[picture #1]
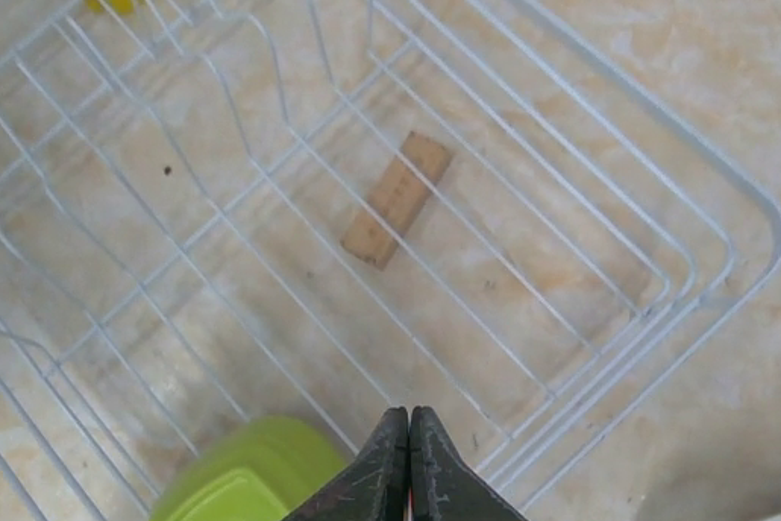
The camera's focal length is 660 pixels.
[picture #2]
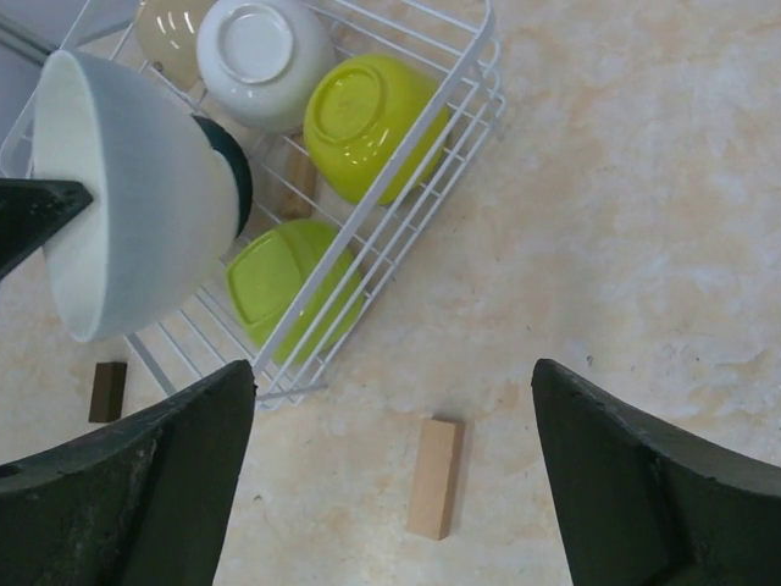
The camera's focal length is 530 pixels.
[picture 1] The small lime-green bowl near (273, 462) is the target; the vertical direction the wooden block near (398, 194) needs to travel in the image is down.
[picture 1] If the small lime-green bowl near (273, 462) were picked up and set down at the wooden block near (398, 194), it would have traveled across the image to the right.
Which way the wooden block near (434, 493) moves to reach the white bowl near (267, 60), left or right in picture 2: left.
